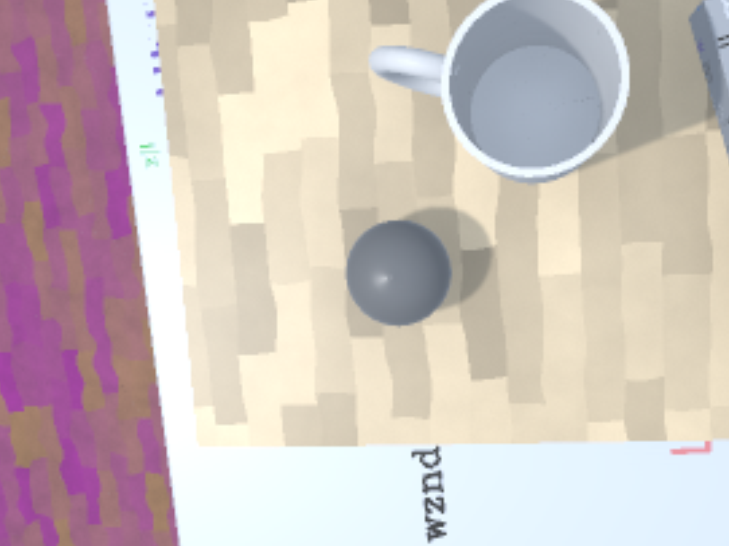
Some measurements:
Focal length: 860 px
less depth (the mug at [523, 82] vs pixel [154, 402]) = mug at [523, 82]
the mug at [523, 82] → the ball at [399, 273] length (metres) = 0.110
camera-to-pixel [474, 162] distance (metres) = 0.417
estimated depth of the ball at [399, 273] (metres) = 0.379
